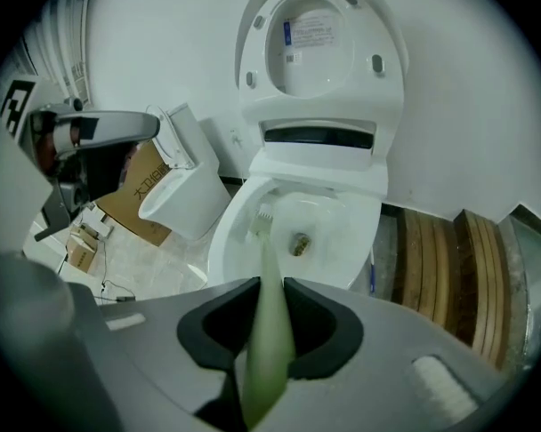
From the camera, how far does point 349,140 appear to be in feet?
0.879

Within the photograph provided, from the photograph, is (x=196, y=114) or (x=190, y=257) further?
(x=190, y=257)

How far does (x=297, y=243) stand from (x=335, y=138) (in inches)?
15.53

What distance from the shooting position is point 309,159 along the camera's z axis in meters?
0.341

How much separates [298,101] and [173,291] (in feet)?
3.787

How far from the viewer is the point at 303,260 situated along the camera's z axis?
46.1 centimetres

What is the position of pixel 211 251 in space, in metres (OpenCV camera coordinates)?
(-0.151, 0.090, 0.322)

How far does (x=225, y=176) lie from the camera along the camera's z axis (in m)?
1.103

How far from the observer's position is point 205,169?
29.89 inches

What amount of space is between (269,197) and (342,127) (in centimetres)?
33.8

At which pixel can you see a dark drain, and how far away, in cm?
(299,247), 52.0 cm

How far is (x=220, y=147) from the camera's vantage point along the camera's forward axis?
2.715 feet

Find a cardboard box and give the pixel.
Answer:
(134, 204)

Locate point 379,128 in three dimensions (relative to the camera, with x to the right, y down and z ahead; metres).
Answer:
(0.237, -0.190, 0.211)

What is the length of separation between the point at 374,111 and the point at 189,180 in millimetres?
837

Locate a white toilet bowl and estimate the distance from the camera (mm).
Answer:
(227, 236), 338 mm

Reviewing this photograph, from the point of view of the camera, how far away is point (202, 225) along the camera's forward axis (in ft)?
2.928

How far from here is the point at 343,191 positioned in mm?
334

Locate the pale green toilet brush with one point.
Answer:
(267, 338)

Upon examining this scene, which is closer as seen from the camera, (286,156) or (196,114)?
(286,156)
